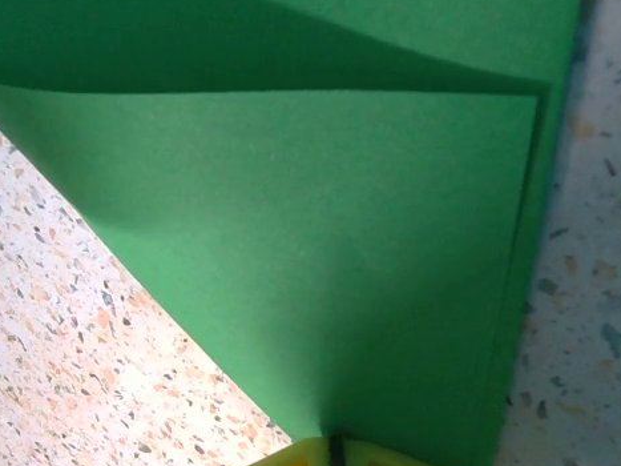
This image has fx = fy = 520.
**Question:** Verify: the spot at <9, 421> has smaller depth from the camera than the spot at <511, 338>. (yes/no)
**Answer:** No

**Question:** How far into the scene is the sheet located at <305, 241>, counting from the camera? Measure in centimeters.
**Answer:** 7.6 cm

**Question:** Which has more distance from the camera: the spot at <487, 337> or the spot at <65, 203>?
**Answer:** The spot at <65, 203>

